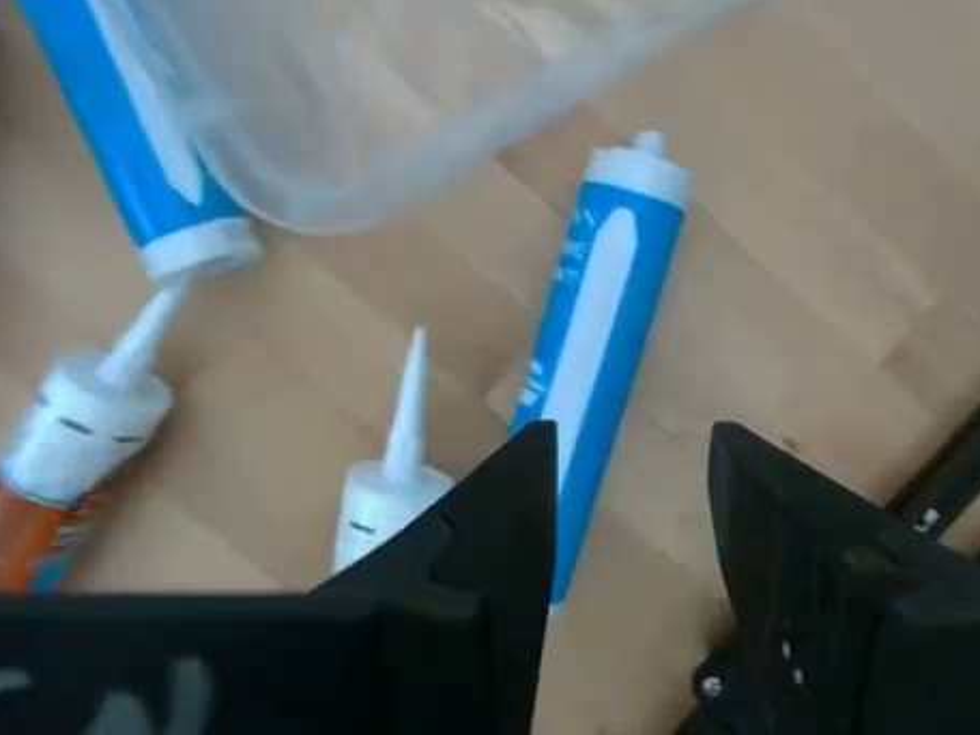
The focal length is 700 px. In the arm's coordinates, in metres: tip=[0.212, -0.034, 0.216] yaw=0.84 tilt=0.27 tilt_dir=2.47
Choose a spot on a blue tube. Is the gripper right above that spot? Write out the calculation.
Blue tube: pixel (635, 190)
Going straight down, the gripper lands at: (609, 352)
Gap right in the image ~ 0.011 m
Gap up in the image ~ 0.070 m
Image right, in the arm's axes = (cos(yaw), sin(yaw)) = (cos(0.84), sin(0.84)) = (0.667, 0.745)
Image up, in the arm's axes = (-sin(yaw), cos(yaw)) = (-0.745, 0.667)
Move = gap right * image right + gap up * image up = 0.011 * (0.667, 0.745) + 0.070 * (-0.745, 0.667) = (-0.045, 0.055) m
New position = tip + move = (0.212, -0.034) + (-0.045, 0.055) = (0.167, 0.021) m
Length of the move = sqrt((-0.045)**2 + 0.055**2) = 0.071 m
Lined up (within 0.02 m)? 0.071 >= 0.02, so no
